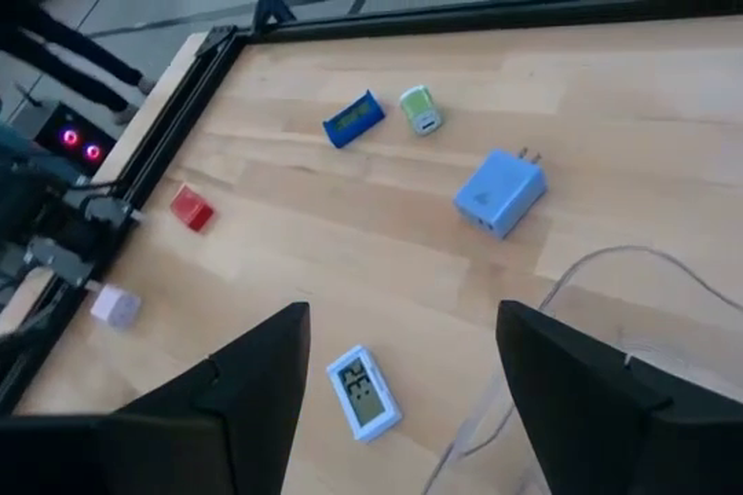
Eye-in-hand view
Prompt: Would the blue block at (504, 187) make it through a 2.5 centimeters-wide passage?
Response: No

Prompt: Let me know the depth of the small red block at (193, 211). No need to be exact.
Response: The depth is 53 centimeters.

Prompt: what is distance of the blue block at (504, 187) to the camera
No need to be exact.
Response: 33 centimeters.

